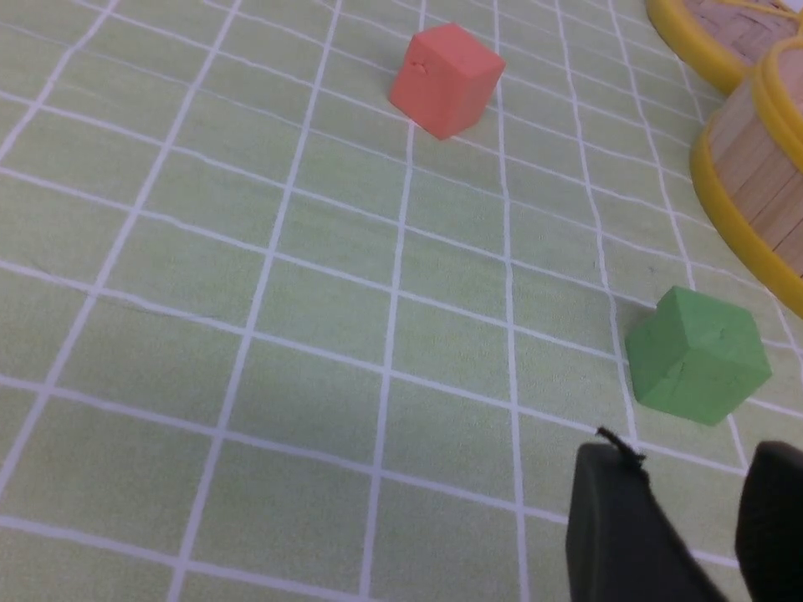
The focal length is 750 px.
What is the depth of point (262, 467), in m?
0.217
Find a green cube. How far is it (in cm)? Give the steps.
Location: (693, 348)
Edge pixels: (647, 405), (743, 309)
Apparent span = sqrt((743 - 647)^2 + (405 - 309)^2) = 136 px
Physical span: about 5.3 cm
Depth = focal length * physical span / apparent span = 750 * 5.3 / 136 = 29.2 cm
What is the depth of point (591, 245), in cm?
35.1
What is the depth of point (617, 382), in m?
0.296
